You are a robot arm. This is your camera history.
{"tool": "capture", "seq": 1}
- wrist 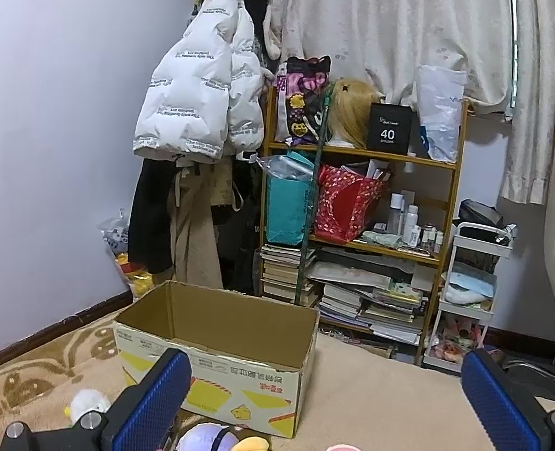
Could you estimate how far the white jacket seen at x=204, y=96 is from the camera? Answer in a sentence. Seen from the camera, the white jacket seen at x=204, y=96 lies at a depth of 92.7 cm.
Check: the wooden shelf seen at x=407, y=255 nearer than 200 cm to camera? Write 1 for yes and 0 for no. 1
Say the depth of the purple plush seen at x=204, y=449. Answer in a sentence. Relative to the camera, the purple plush seen at x=204, y=449 sits at a depth of 26.6 cm.
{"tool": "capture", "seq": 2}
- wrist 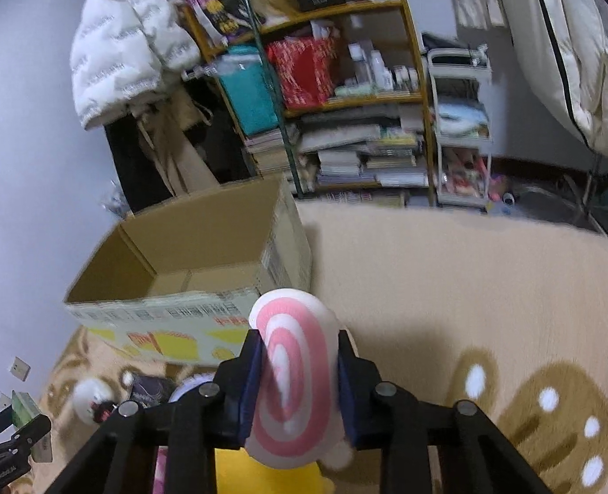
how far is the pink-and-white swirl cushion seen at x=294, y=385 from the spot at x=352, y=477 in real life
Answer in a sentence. The spot at x=352, y=477 and the pink-and-white swirl cushion seen at x=294, y=385 sit about 14.2 cm from each other.
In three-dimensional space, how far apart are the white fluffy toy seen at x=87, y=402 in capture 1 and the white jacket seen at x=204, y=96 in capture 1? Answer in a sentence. Between the white fluffy toy seen at x=87, y=402 in capture 1 and the white jacket seen at x=204, y=96 in capture 1, the distance is 87.2 cm.
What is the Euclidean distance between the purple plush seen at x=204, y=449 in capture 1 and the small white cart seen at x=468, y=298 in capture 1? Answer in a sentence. In the real scene, the purple plush seen at x=204, y=449 in capture 1 and the small white cart seen at x=468, y=298 in capture 1 are separated by 94.2 cm, point to point.
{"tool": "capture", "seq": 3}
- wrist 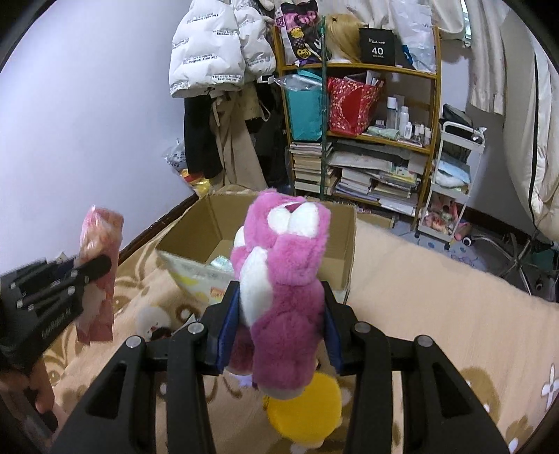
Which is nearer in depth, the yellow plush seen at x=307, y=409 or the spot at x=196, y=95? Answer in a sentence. Between the yellow plush seen at x=307, y=409 and the spot at x=196, y=95, the lens is nearest to the yellow plush seen at x=307, y=409.
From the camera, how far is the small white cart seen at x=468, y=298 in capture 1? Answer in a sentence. The small white cart seen at x=468, y=298 in capture 1 has a depth from the camera of 89.0 cm.
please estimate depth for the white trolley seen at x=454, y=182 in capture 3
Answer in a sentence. The white trolley seen at x=454, y=182 in capture 3 appears at a camera distance of 65.2 cm.
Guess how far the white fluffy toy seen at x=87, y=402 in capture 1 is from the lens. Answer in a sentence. The camera sees the white fluffy toy seen at x=87, y=402 in capture 1 at a depth of 30.2 cm.
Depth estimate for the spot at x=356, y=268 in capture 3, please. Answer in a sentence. Along the camera's viewing axis, the spot at x=356, y=268 in capture 3 is 34.1 cm out.
